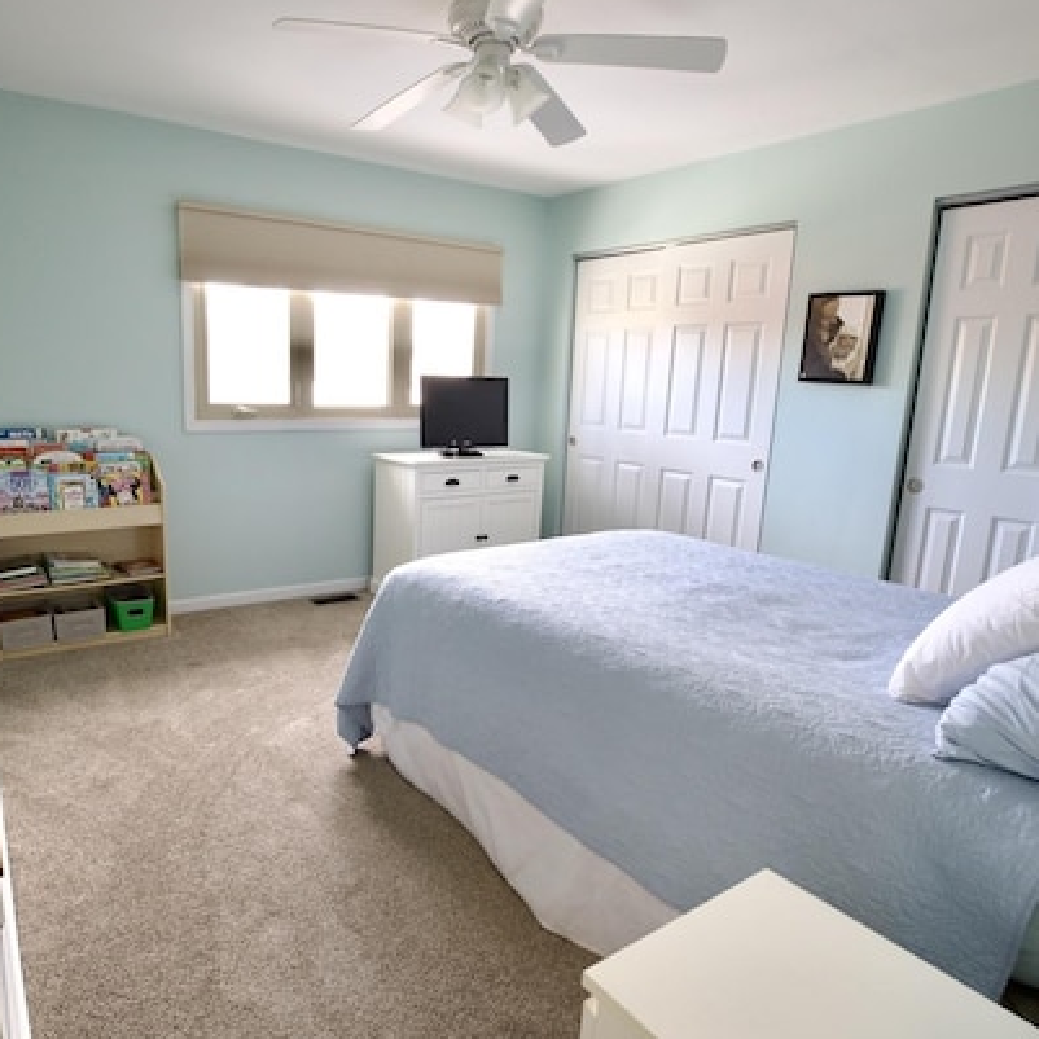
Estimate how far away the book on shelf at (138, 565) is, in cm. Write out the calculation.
Opposite edges: (112, 568), (163, 565)
Physical size ≈ 24.7 cm
Apparent size = √((163 − 112)² + (568 − 565)²) = 51 px
Focal length ≈ 760 px
Depth = focal length × physical size / apparent size = 760 × 24.7 / 51 = 368.1 cm
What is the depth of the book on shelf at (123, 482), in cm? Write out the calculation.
Opposite edges: (95, 477), (150, 477)
Physical size ≈ 25.4 cm
Apparent size = 150 − 95 = 55 px
Depth = focal length × physical size / apparent size = 760 × 25.4 / 55 = 351.0 cm
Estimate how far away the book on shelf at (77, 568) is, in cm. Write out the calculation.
Opposite edges: (45, 568), (110, 569)
Physical size ≈ 29.5 cm
Apparent size = √((110 − 45)² + (569 − 568)²) = 65 px
Depth = focal length × physical size / apparent size = 760 × 29.5 / 65 = 344.9 cm
